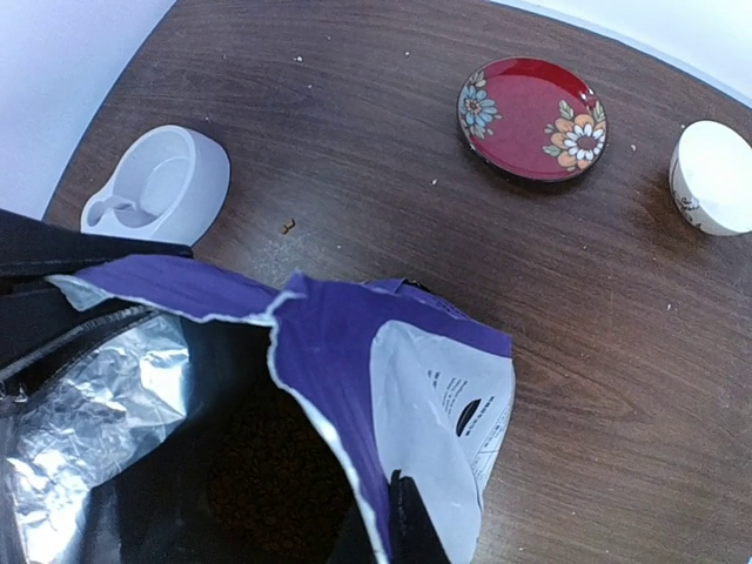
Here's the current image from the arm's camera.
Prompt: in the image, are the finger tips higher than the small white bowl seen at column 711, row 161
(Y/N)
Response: N.

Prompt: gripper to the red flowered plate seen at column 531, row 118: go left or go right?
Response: I'm going with right.

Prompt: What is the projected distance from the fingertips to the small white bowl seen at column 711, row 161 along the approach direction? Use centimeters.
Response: Looks like 23.9 centimeters.

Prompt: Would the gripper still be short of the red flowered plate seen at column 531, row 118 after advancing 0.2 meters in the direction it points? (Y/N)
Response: Y

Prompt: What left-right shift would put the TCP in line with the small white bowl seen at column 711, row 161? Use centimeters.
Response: 31.3 centimeters right.

